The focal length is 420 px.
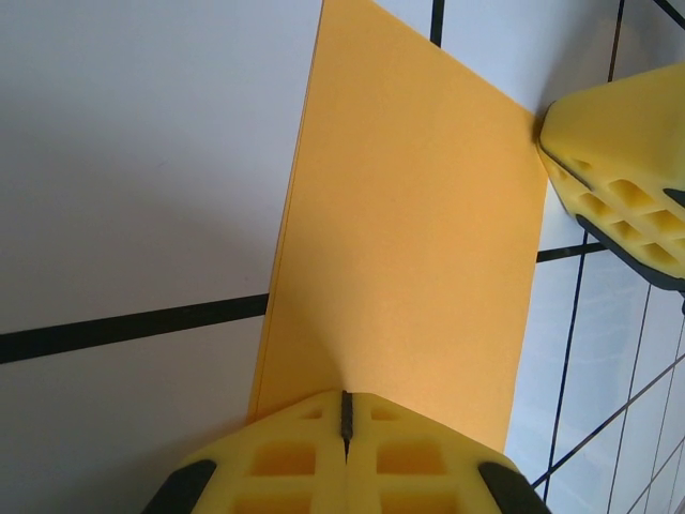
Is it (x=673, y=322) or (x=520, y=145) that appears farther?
(x=673, y=322)

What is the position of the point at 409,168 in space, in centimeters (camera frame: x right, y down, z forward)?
(1.6, -2.1, 9.6)

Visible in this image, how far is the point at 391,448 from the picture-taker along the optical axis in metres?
0.07

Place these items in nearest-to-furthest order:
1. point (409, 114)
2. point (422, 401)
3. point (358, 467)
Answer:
point (358, 467)
point (409, 114)
point (422, 401)

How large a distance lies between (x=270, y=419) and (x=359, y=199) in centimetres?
4.6

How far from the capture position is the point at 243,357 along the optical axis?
7.7 cm

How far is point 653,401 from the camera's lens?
0.29 meters

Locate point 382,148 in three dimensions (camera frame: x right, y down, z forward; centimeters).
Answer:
(0.9, -2.4, 9.0)

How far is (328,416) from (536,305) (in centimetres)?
10.0

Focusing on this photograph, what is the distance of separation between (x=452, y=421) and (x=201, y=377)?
8.3 cm

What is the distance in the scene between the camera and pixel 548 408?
0.17 meters

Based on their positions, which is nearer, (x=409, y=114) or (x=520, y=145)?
(x=409, y=114)

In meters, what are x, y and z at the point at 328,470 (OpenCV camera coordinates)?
(-0.002, 0.031, 0.062)

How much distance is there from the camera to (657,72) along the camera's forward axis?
4.17 inches

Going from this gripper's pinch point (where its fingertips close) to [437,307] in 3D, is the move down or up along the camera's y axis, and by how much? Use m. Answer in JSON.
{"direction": "up", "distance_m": 0.022}

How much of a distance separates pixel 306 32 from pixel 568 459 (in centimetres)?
21.7

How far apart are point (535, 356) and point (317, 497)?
0.12 meters

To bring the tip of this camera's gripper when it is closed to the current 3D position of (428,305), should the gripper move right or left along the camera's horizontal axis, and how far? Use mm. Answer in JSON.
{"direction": "right", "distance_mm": 21}

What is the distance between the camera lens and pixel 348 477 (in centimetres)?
6.0

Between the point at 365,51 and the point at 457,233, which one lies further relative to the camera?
the point at 457,233

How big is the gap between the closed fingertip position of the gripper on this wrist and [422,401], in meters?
0.03

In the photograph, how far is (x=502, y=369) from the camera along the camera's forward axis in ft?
0.46

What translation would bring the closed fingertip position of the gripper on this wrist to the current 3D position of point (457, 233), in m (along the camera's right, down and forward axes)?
(0.029, -0.041, 0.018)

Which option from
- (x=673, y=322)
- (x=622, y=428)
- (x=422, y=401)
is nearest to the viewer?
(x=422, y=401)

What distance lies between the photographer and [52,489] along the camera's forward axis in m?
0.06

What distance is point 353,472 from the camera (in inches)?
2.42

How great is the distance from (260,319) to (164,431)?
24 mm
